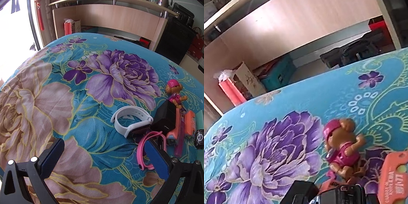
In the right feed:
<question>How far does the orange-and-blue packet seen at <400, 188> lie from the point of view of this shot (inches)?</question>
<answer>roughly 6.8 inches</answer>
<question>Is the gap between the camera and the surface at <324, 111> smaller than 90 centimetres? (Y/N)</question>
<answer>Y</answer>
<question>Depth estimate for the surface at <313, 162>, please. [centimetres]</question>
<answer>roughly 28.4 centimetres</answer>
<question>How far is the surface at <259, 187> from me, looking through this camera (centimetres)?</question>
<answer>roughly 30.2 centimetres</answer>
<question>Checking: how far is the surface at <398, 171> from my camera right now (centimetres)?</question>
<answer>roughly 19.0 centimetres</answer>
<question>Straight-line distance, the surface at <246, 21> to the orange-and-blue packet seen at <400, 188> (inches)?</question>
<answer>roughly 63.7 inches</answer>
